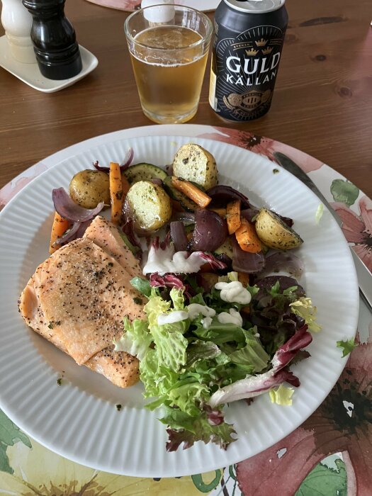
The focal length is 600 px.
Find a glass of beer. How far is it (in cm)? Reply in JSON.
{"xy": [168, 59], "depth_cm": 50.8}
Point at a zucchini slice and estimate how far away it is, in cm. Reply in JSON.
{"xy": [144, 173], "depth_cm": 49.5}
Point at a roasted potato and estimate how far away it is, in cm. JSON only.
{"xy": [148, 205], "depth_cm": 46.3}
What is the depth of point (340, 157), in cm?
54.0
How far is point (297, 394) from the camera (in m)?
0.388
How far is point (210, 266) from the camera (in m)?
0.442
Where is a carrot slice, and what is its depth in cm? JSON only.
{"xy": [115, 192], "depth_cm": 47.6}
